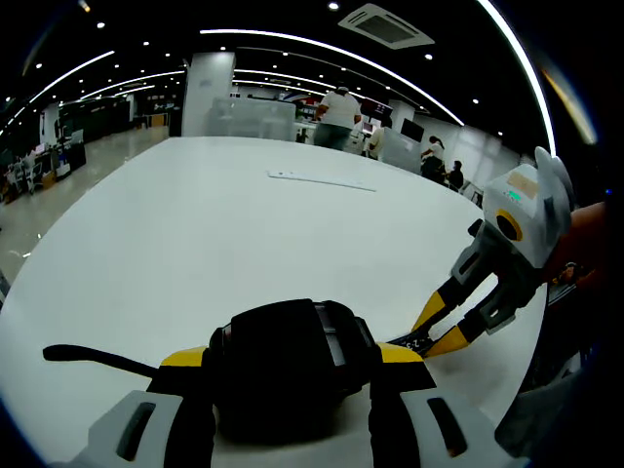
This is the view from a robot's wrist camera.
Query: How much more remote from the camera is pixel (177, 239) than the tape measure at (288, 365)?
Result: ~15.2 centimetres
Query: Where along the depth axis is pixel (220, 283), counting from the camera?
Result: ~18.4 centimetres
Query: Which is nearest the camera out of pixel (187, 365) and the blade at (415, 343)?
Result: Pixel (187, 365)
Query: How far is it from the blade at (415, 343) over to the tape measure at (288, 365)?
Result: ~14.6 centimetres
